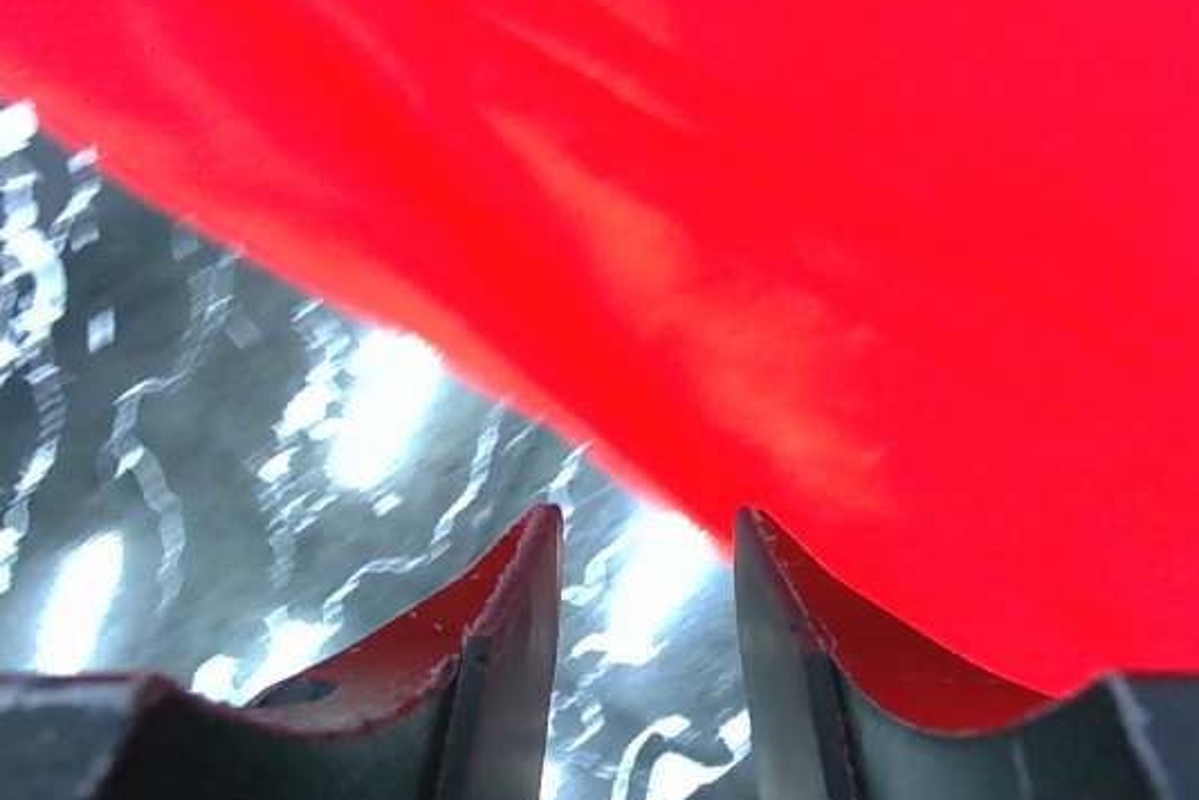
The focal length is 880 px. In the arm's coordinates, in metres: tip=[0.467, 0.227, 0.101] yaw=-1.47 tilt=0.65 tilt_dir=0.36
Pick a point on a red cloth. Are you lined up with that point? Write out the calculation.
Red cloth: at (908, 201)
Going straight down, the gripper lands at: (710, 409)
Offset right in the image ≈ 0.047 m
Offset up in the image ≈ 0.054 m
Image right, in the arm's axes = (cos(yaw), sin(yaw)) = (cos(-1.47), sin(-1.47)) = (0.101, -0.995)
Image up, in the arm's axes = (-sin(yaw), cos(yaw)) = (0.995, 0.101)
Move = offset right × image right + offset up × image up = 0.047 × (0.101, -0.995) + 0.054 × (0.995, 0.101) = (0.058, -0.041) m
New position = tip + move = (0.467, 0.227) + (0.058, -0.041) = (0.525, 0.186) m
Distance to move = √(0.058² + (-0.041)²) = 0.071 m
Lined up (within 0.02 m)? 0.071 ≥ 0.02, so no
